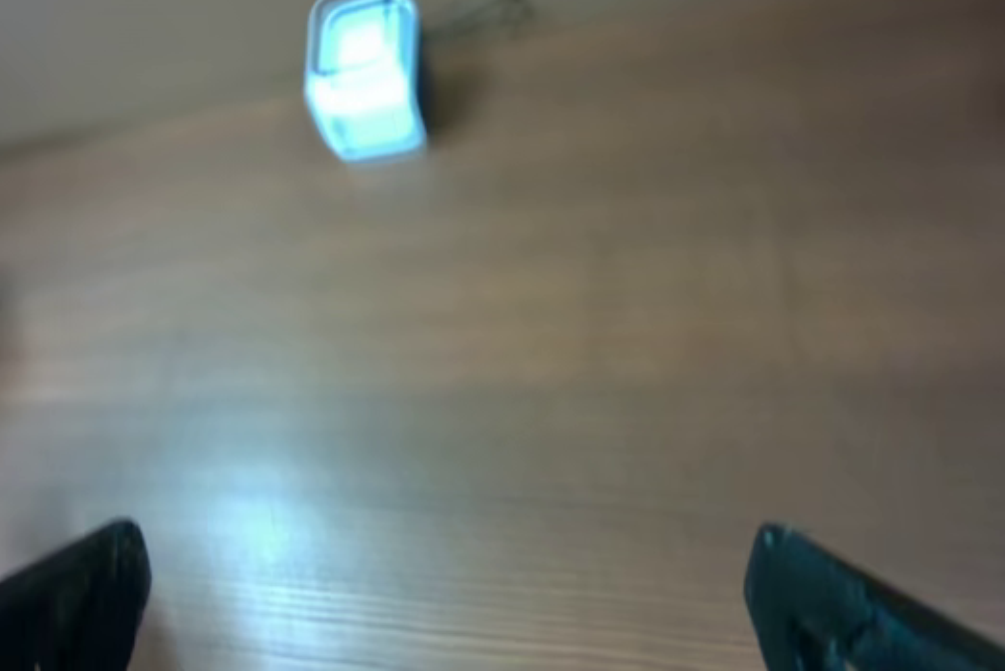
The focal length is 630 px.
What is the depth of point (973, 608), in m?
0.249
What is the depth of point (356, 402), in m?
0.406
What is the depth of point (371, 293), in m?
0.459
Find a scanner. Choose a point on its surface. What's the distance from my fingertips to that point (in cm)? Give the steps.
Where the fingertips would meet: pixel (446, 552), depth ≈ 9.5 cm
Scanner: pixel (366, 74), depth ≈ 51.9 cm
Forward = object depth − fingertip depth = 51.9 − 9.5 = 42.4 cm
Right of the fingertips ≈ -6.8 cm
Down from the fingertips ≈ -24.3 cm
Distance = √(forward² + right² + down²) = √(42.4² + (-6.8)² + (-24.3)²) = 49.3 cm
